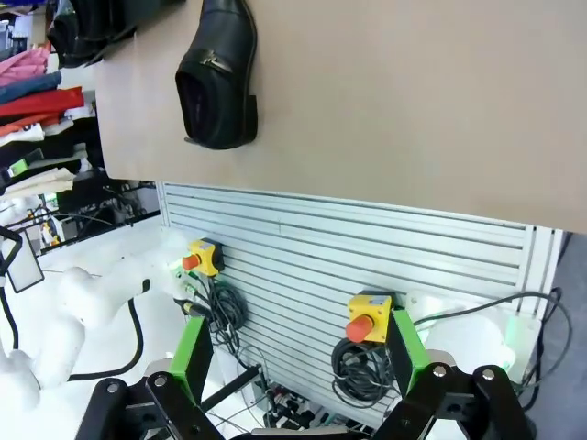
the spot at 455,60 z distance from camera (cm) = 28.4
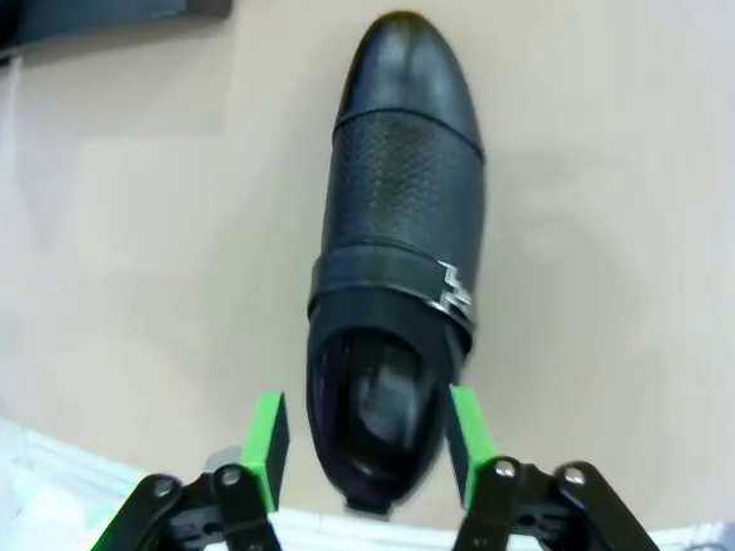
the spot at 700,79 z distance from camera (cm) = 23.3
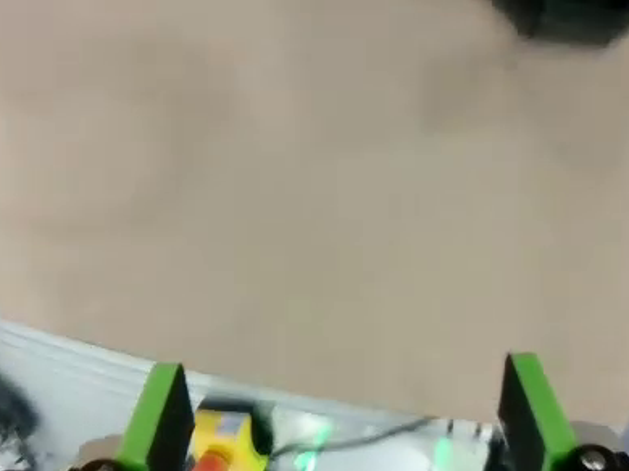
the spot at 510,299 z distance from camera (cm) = 31.6
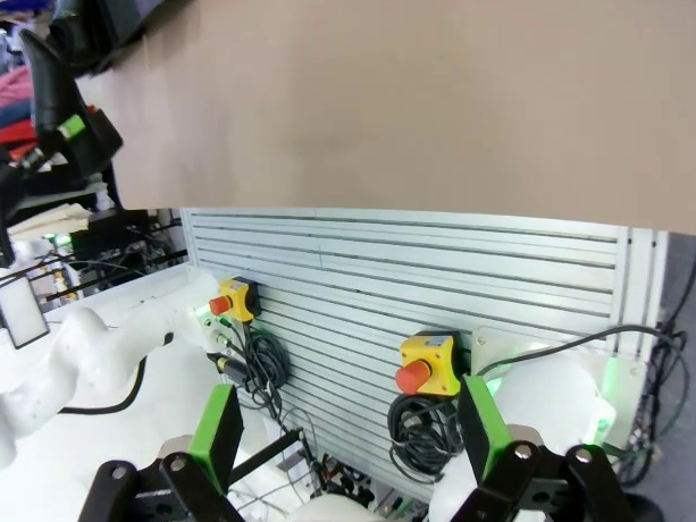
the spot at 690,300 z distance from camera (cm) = 87.0
